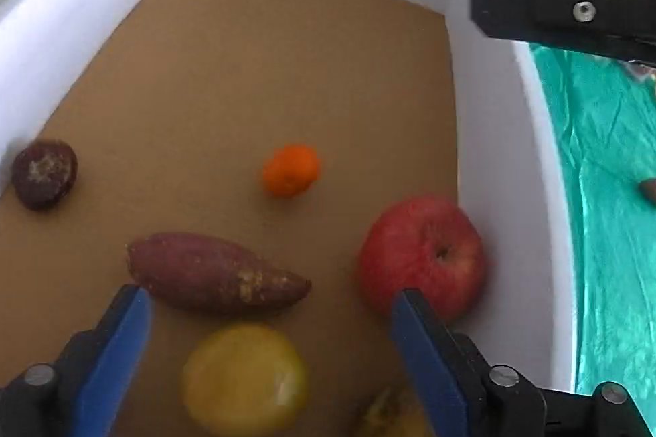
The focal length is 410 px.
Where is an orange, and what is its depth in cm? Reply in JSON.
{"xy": [294, 168], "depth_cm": 23.7}
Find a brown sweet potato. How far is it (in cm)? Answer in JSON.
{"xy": [193, 271], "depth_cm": 19.5}
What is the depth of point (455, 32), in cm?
35.1
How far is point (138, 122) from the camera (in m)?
0.27
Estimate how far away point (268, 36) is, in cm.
33.3
